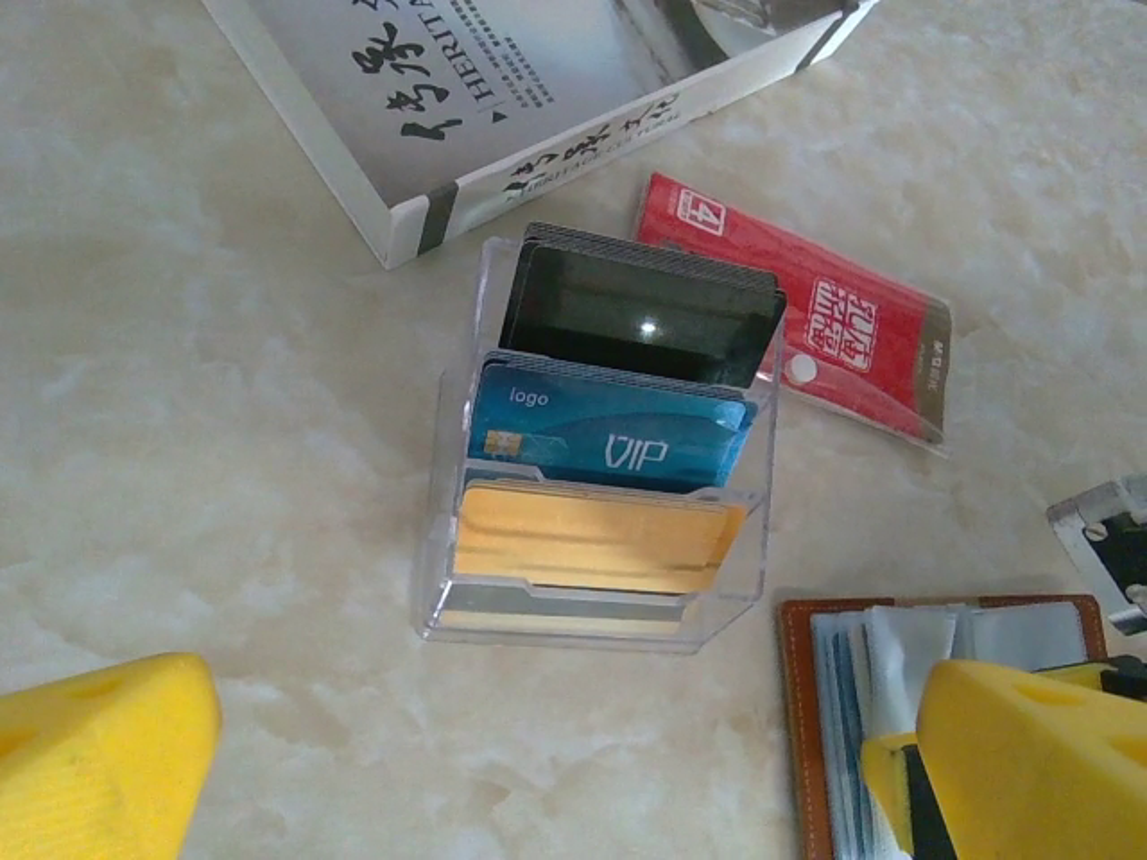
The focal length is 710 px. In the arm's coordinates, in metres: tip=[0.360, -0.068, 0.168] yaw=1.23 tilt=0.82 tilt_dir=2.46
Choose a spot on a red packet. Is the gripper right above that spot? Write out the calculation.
Red packet: pixel (866, 335)
Going straight down, the gripper lands at: (412, 670)
Error right in the image ≈ 0.189 m
Error up in the image ≈ 0.142 m
Image right, in the arm's axes = (cos(yaw), sin(yaw)) = (cos(1.23), sin(1.23)) = (0.334, 0.942)
Image up, in the arm's axes = (-sin(yaw), cos(yaw)) = (-0.942, 0.334)
Move = error right × image right + error up × image up = 0.189 × (0.334, 0.942) + 0.142 × (-0.942, 0.334) = (-0.071, 0.225) m
New position = tip + move = (0.360, -0.068) + (-0.071, 0.225) = (0.289, 0.157) m
Length of the move = √((-0.071)² + 0.225²) = 0.236 m
Lined up (within 0.02 m)? 0.236 ≥ 0.02, so no
